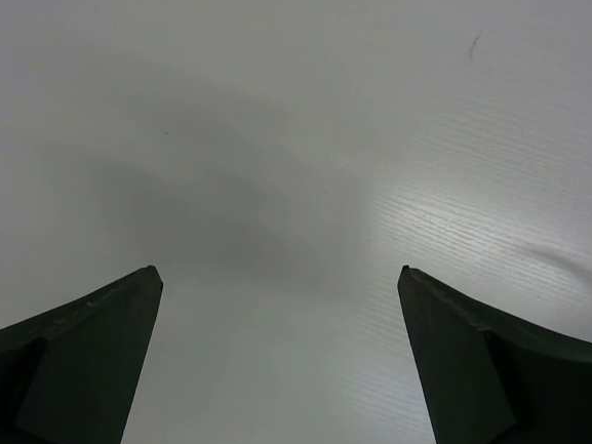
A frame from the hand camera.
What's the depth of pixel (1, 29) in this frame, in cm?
28.5
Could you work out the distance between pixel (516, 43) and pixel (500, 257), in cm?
13.8
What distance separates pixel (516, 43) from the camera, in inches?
10.0
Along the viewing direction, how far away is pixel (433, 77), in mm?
261
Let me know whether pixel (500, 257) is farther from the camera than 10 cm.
Yes
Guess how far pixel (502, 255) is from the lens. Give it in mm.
267
